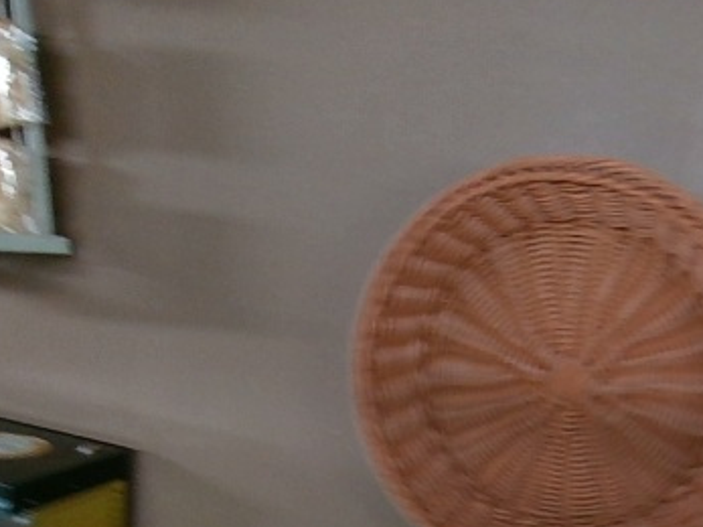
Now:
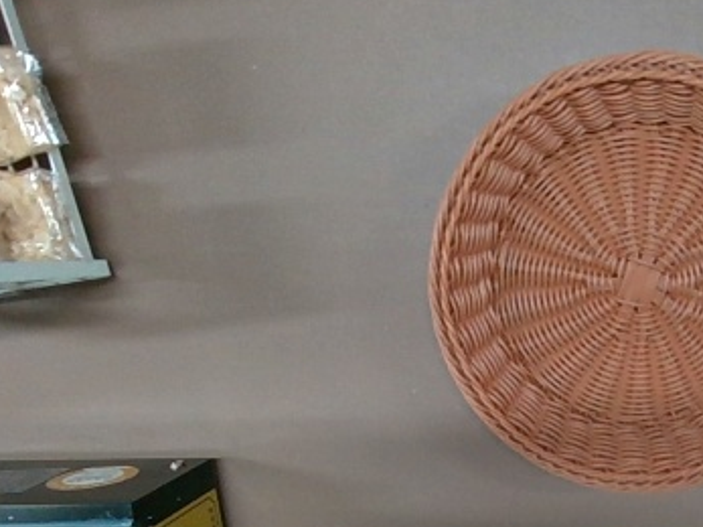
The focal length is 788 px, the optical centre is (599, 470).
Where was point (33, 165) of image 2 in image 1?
[11, 136]
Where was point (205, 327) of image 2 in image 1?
[149, 322]
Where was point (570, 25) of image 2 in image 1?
[554, 112]
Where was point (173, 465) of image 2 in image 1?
[85, 449]
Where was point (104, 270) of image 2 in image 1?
[63, 248]
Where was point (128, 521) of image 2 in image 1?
[4, 502]
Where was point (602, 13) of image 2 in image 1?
[588, 107]
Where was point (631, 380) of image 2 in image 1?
[541, 474]
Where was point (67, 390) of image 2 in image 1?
[10, 350]
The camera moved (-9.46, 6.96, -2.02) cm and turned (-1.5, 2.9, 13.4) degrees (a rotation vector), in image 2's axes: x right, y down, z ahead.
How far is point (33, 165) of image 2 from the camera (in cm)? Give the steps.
Match in image 1: (11, 136)
Lens distortion: small
Without the rotation = (11, 136) rotated by (1.5, -2.9, -13.4) degrees = (-128, 255)
Shift in x = -128 - 33 = -161 px
Pixels from centre = -128 - 599 = -727 px
Depth = (focal length * move right - pixels from centre * move ahead) / shift = (788 * (-9.46) - (-727) * (-2.02)) / (-161) = (-7454.48 - 1468.54) / (-161) = -8923.02 / (-161) = 55.4 cm
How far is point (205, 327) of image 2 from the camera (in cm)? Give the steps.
Match in image 1: (149, 322)
Lens distortion: small
Without the rotation = (149, 322) rotated by (1.5, -2.9, -13.4) degrees = (67, 413)
Shift in x = 67 - 205 = -138 px
Pixels from centre = 67 - 599 = -532 px
Depth = (focal length * move right - pixels from centre * move ahead) / shift = (788 * (-9.46) - (-532) * (-2.02)) / (-138) = (-7454.48 - 1074.64) / (-138) = -8529.12 / (-138) = 61.8 cm
